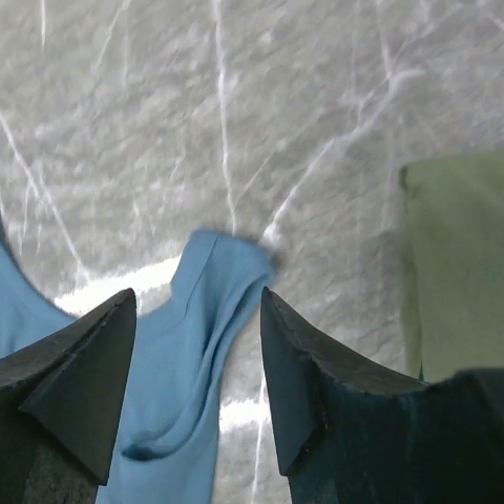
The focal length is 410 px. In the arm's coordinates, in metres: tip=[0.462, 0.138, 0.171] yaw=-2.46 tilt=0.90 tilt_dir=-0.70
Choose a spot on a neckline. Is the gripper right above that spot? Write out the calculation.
Neckline: at (196, 252)
Where the gripper would land: (254, 278)
Gap right in the picture ≈ -0.044 m
Gap up in the picture ≈ 0.017 m
Picture right, in the arm's axes = (cos(yaw), sin(yaw)) = (cos(-2.46), sin(-2.46)) = (-0.777, -0.630)
Picture up, in the arm's axes = (-sin(yaw), cos(yaw)) = (0.630, -0.777)
Move = gap right * picture right + gap up * picture up = -0.044 * (-0.777, -0.630) + 0.017 * (0.630, -0.777) = (0.045, 0.015) m
Target = tip + move = (0.462, 0.138) + (0.045, 0.015) = (0.507, 0.153) m
Distance to move = sqrt(0.045^2 + 0.015^2) = 0.047 m
Lined up (within 0.02 m)? 0.047 >= 0.02, so no
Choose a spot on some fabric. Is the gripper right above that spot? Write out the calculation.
Fabric: at (164, 459)
Where the gripper would land: (254, 278)
Gap right in the picture ≈ -0.073 m
Gap up in the picture ≈ -0.143 m
Picture right, in the arm's axes = (cos(yaw), sin(yaw)) = (cos(-2.46), sin(-2.46)) = (-0.777, -0.630)
Picture up, in the arm's axes = (-sin(yaw), cos(yaw)) = (0.630, -0.777)
Move = gap right * picture right + gap up * picture up = -0.073 * (-0.777, -0.630) + (-0.143) * (0.630, -0.777) = (-0.033, 0.157) m
Target = tip + move = (0.462, 0.138) + (-0.033, 0.157) = (0.429, 0.295) m
Distance to move = sqrt((-0.033)^2 + 0.157^2) = 0.160 m
Lined up (within 0.02 m)? 0.160 >= 0.02, so no
